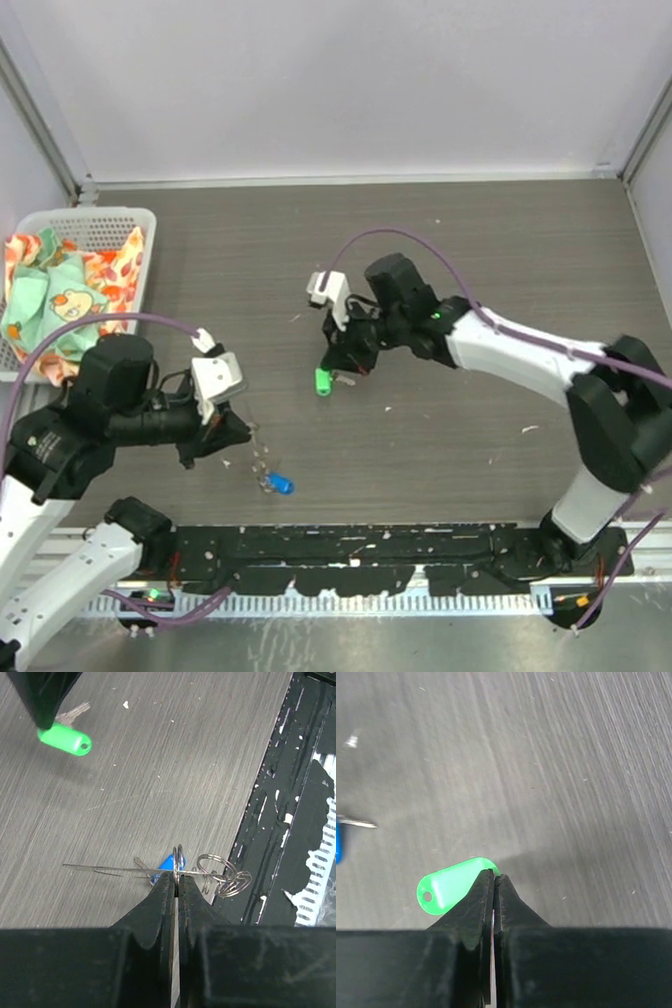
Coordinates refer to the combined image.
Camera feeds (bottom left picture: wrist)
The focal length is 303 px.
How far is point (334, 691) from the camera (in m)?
0.42
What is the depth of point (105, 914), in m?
0.35
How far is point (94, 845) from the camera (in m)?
0.36
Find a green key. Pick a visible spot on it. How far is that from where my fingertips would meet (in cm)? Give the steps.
Where the fingertips would meet: pixel (174, 878), depth ~ 14.9 cm
Green key: pixel (65, 741), depth ~ 27.3 cm
Ahead = object depth - fingertip depth = 27.3 - 14.9 = 12.4 cm
Right of the fingertips ~ -10.1 cm
Down from the fingertips ~ -10.9 cm
Straight-line distance = sqrt(ahead**2 + right**2 + down**2) = sqrt(12.4**2 + (-10.1)**2 + (-10.9)**2) = 19.4 cm
